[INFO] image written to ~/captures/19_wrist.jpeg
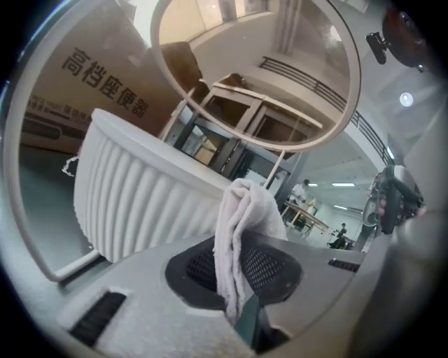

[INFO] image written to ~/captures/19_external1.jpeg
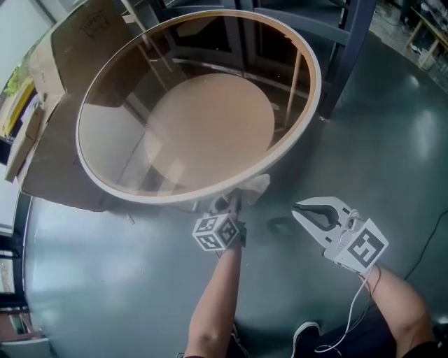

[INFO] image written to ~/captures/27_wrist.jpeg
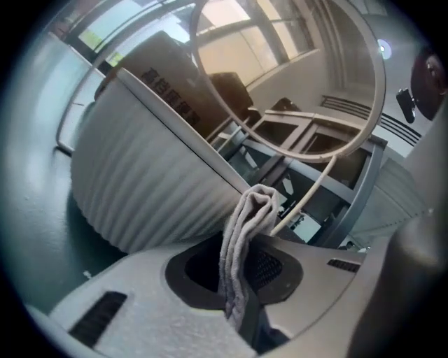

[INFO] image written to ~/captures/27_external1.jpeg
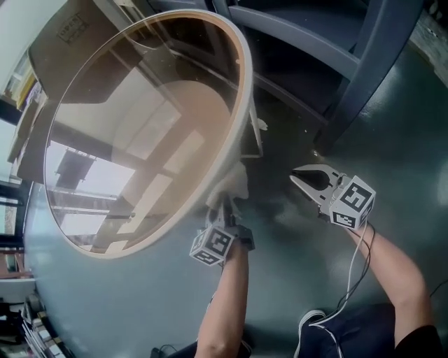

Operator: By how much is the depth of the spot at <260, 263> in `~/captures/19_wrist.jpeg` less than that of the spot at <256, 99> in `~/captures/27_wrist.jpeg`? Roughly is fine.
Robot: 65cm
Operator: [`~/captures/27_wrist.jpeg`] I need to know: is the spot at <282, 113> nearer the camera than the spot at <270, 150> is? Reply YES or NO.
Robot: NO
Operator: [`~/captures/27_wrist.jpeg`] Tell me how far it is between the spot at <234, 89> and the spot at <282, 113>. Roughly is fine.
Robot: 37cm
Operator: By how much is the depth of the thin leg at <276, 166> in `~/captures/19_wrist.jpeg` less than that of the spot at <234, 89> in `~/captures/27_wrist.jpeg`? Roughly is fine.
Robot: 15cm
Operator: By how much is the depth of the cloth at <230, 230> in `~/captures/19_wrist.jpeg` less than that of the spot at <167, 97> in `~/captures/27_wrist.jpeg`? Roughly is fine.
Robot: 34cm
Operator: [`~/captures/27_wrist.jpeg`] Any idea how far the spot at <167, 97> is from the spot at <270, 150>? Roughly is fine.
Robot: 61cm
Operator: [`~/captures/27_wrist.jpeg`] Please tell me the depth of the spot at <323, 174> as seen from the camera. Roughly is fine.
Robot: 21cm
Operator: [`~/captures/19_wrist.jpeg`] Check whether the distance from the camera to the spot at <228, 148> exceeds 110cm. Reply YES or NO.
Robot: NO
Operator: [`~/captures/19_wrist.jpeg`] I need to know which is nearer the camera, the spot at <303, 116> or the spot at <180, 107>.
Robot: The spot at <303, 116>
